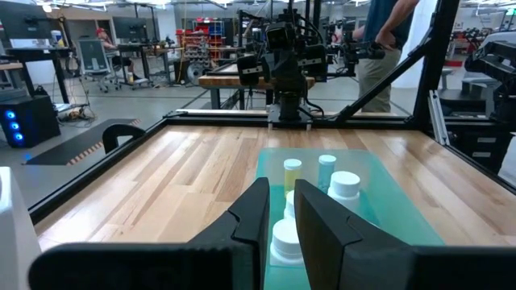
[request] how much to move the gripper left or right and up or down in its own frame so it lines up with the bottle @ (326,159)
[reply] right by 9.5 cm; down by 10.6 cm
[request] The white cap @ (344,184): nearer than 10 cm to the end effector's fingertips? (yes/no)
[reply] no
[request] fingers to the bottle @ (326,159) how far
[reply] 32.1 cm
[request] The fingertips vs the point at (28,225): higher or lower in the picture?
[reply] higher
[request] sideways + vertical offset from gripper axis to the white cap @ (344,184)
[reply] right by 9.6 cm; down by 10.2 cm
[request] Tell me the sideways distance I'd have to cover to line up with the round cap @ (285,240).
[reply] right by 1.3 cm
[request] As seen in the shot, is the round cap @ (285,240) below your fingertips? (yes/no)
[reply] yes
